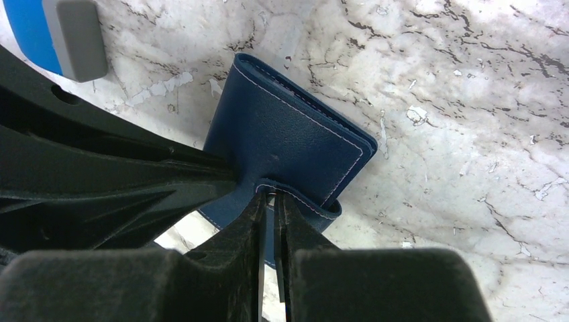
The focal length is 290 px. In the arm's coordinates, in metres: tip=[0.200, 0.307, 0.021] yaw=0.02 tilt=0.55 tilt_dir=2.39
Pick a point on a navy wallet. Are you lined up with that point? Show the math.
Navy wallet: at (297, 151)
Spot straight below the gripper: (288, 179)
Error right in the picture ≈ 0.012 m
Error up in the picture ≈ 0.027 m
Picture right, in the arm's axes = (cos(yaw), sin(yaw)) = (cos(0.02), sin(0.02)) = (1.000, 0.020)
Picture up, in the arm's axes = (-sin(yaw), cos(yaw)) = (-0.020, 1.000)
Move = error right × picture right + error up × picture up = 0.012 × (1.000, 0.020) + 0.027 × (-0.020, 1.000) = (0.011, 0.027) m
Target = tip + move = (0.200, 0.307) + (0.011, 0.027) = (0.211, 0.334) m
Length of the move = √(0.011² + 0.027²) = 0.029 m
Lined up (within 0.02 m)? 0.029 ≥ 0.02, so no
